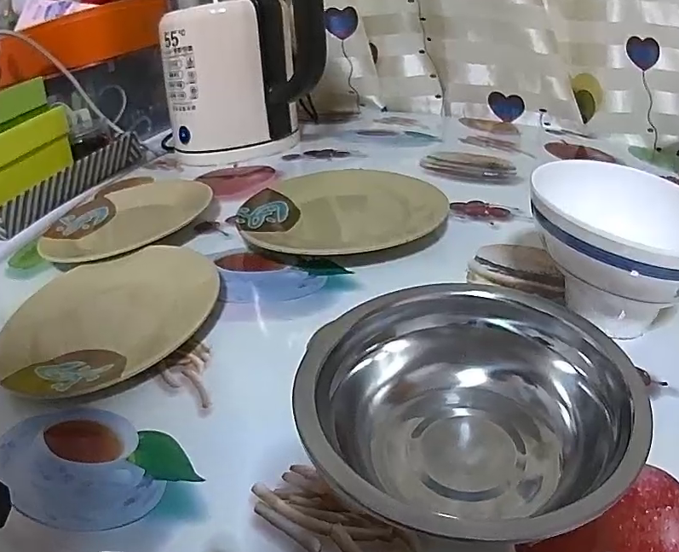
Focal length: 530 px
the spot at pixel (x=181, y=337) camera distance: 26 cm
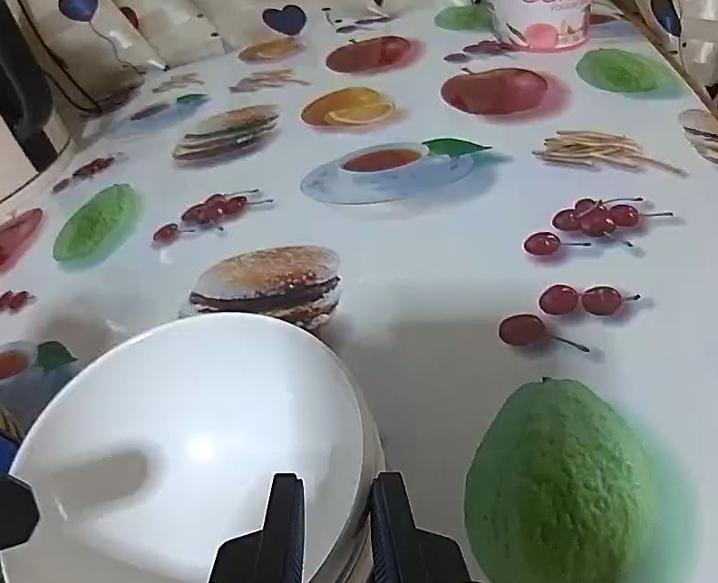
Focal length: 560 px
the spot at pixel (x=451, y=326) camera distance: 26 cm
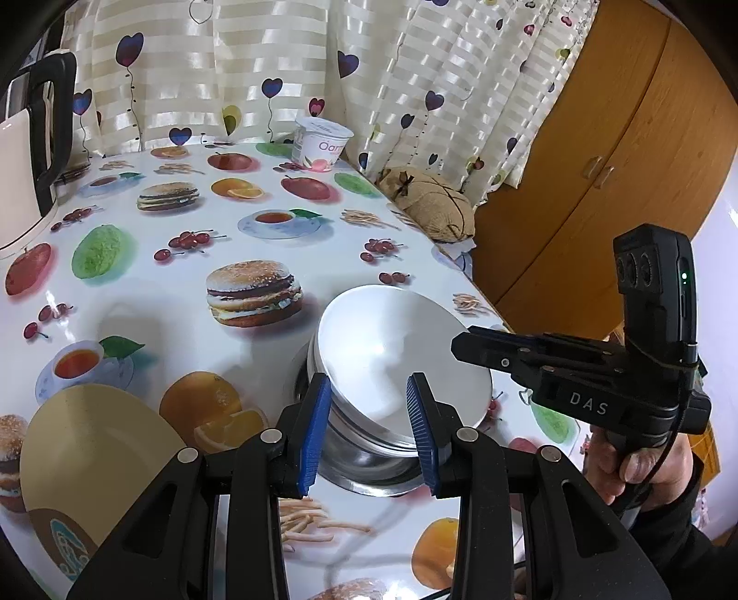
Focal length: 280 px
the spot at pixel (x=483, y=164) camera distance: 83 cm
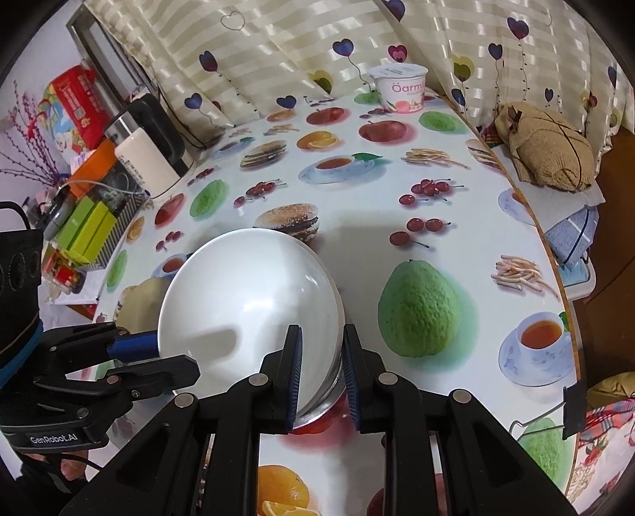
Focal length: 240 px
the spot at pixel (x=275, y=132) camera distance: 46 cm
